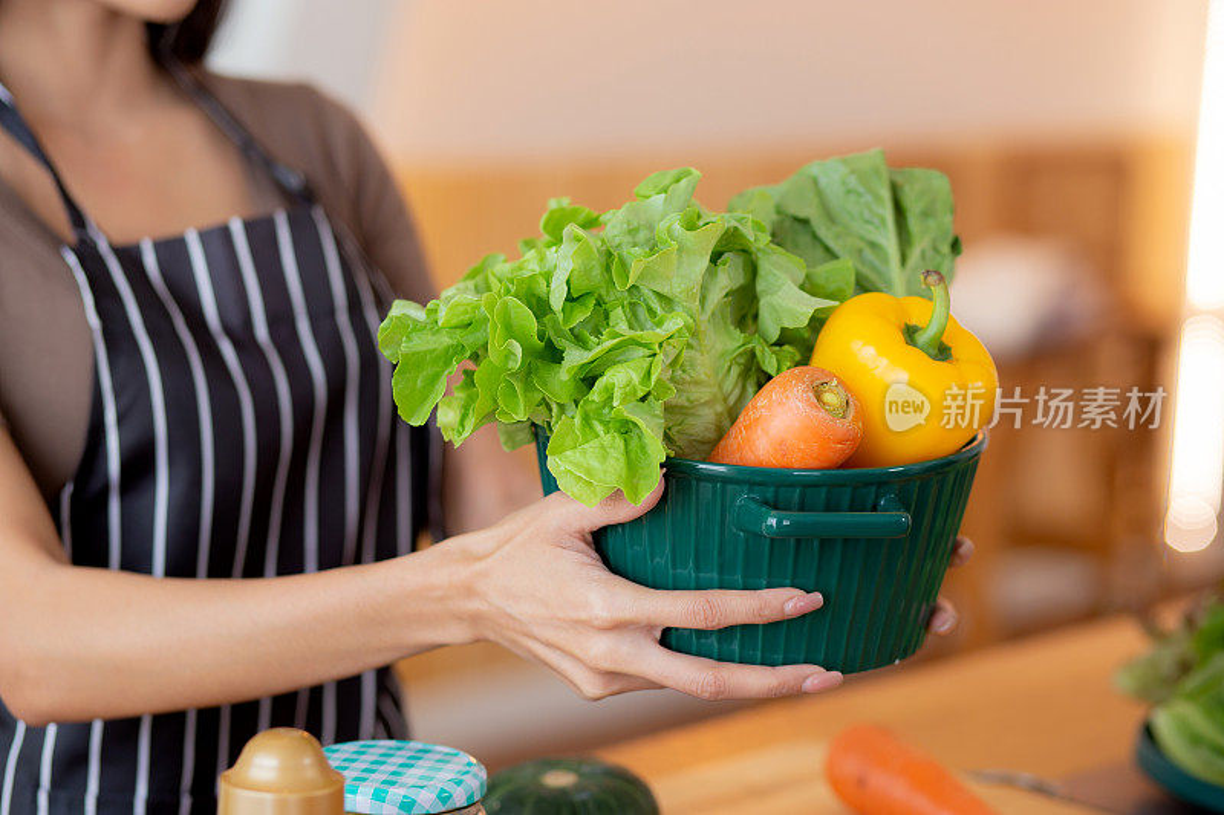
Q: Would a ruler show the yellow bell pepper as wider than 0.2 metres?
A: no
Q: Is the carrot at x=794, y=424's width under 0.04 metres?
A: no
Q: Depth of the carrot at x=794, y=424 from the viewer? Use metres.
A: about 1.035 metres
Q: Pick the nearer of the wooden pepper grinder and the yellow bell pepper.
A: the wooden pepper grinder
